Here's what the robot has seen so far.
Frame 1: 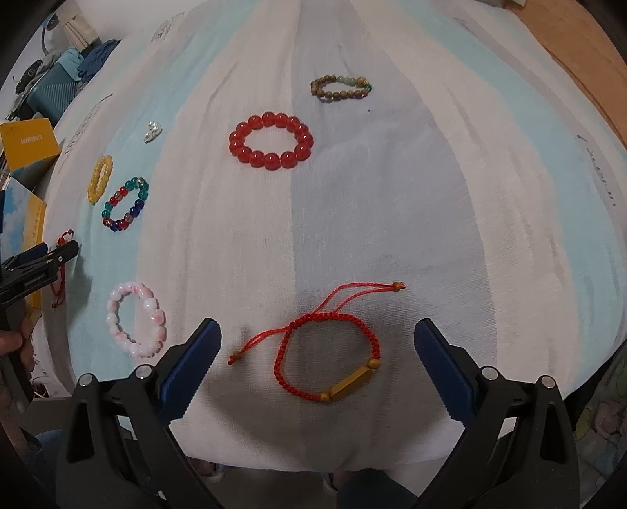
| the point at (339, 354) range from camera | 14.1 centimetres |
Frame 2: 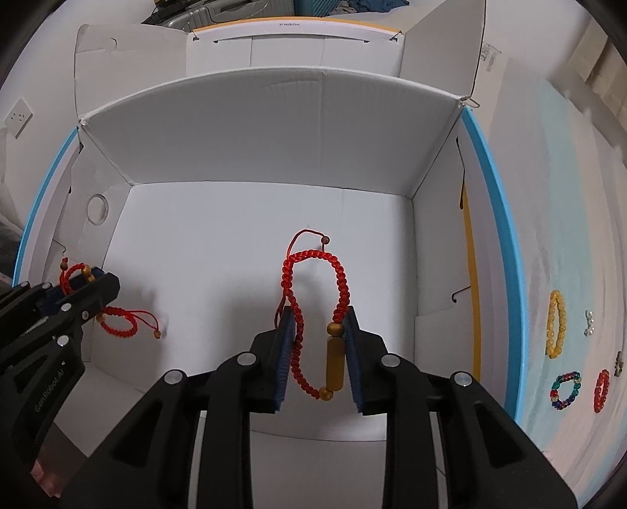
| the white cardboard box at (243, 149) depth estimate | 18.0 centimetres |
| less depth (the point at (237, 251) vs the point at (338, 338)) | the point at (338, 338) |
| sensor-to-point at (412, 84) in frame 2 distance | 11.2 centimetres |
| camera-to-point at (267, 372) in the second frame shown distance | 7.3 centimetres |
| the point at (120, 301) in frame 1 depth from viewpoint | 15.8 centimetres |
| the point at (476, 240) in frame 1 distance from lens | 15.7 centimetres |
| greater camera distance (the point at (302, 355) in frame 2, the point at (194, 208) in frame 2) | the point at (194, 208) in frame 2 |
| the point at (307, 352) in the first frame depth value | 14.2 centimetres |
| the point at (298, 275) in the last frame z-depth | 19.1 centimetres |
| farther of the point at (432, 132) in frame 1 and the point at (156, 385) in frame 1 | the point at (432, 132) in frame 1 |
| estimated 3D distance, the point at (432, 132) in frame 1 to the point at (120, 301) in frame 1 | 32.7 centimetres |
